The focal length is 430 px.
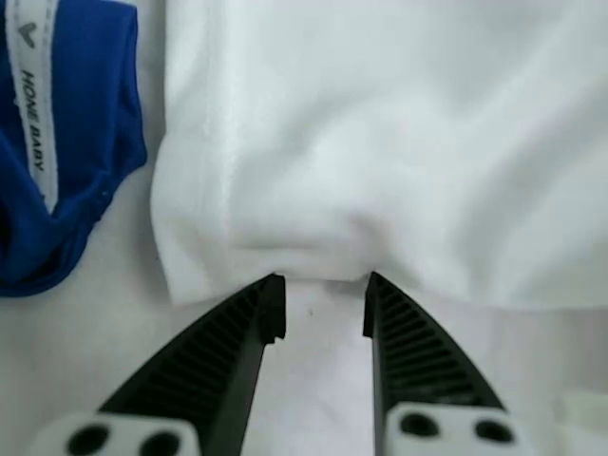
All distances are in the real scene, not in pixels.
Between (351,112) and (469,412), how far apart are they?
86 mm

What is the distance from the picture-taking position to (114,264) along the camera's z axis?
142mm

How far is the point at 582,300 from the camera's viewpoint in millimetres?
128

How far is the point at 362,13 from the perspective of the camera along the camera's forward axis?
0.392 ft

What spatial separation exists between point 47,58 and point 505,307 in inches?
5.77

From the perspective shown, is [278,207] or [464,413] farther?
[278,207]

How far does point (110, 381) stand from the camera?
150 mm

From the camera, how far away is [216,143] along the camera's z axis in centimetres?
13.5

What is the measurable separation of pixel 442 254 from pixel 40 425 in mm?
154

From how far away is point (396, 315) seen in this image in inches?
4.72

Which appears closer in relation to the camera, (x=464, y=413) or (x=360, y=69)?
(x=464, y=413)

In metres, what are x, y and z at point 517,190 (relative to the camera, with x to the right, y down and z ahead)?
(0.064, -0.012, 0.129)

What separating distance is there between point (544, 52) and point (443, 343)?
0.09 metres

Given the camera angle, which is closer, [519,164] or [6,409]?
[519,164]

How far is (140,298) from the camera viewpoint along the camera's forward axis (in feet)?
0.47

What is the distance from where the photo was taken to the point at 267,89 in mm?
135

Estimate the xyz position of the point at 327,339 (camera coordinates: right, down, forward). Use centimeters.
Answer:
(0.8, 3.6, 14.1)

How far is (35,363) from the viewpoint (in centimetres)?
15.1

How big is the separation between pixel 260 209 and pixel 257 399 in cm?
6.7

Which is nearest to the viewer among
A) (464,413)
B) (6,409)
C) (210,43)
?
(464,413)

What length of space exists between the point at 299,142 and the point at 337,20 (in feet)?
0.12

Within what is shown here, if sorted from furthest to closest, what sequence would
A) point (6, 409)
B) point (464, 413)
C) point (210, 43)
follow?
point (6, 409) → point (210, 43) → point (464, 413)

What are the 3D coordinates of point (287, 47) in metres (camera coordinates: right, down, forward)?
(-0.005, -0.052, 0.121)
